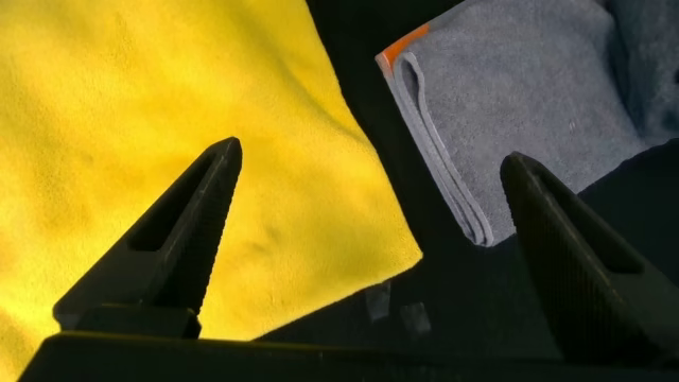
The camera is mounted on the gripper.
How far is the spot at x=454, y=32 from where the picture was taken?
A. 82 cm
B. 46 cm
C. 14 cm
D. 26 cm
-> D.
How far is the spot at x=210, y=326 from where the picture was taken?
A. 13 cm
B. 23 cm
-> B.
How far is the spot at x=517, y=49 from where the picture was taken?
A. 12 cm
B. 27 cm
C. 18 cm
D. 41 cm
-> B.
